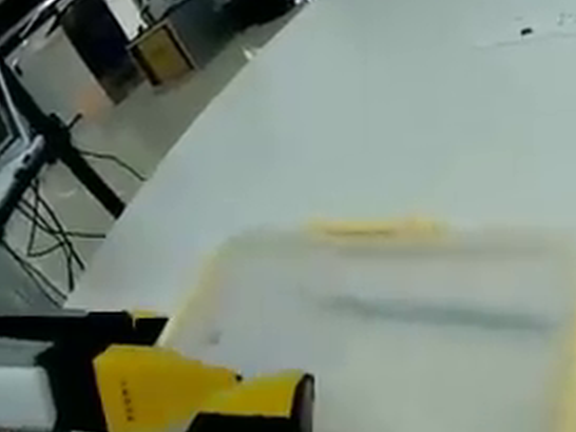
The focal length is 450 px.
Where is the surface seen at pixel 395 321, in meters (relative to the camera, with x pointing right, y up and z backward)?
(0.053, -0.055, -0.220)

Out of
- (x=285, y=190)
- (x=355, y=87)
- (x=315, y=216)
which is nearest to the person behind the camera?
(x=315, y=216)

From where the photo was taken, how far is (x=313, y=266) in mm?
288

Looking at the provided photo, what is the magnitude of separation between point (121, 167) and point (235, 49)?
4.887 ft

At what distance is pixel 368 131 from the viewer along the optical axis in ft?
1.189

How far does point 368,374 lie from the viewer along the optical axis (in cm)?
20.9

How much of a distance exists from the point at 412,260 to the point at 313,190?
12.9 cm

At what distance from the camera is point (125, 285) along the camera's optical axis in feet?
1.472

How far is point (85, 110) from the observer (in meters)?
5.007

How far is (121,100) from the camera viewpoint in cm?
512.7

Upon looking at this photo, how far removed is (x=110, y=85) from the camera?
500.7 centimetres

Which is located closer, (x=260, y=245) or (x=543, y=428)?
(x=543, y=428)

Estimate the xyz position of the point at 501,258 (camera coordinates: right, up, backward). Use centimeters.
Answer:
(10.6, -2.3, -20.6)

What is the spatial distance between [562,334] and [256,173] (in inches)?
12.54

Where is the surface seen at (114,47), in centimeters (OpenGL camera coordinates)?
(-226.2, 189.5, -492.4)

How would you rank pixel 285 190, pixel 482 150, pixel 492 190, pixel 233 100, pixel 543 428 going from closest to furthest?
pixel 543 428
pixel 492 190
pixel 482 150
pixel 285 190
pixel 233 100

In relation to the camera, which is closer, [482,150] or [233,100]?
[482,150]

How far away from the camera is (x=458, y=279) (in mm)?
213

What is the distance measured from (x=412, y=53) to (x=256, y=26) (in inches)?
160.44

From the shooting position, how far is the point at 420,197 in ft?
0.893

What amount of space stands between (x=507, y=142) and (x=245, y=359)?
0.217 m

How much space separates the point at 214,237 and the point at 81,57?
17.357ft

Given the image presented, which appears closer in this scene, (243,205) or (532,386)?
(532,386)
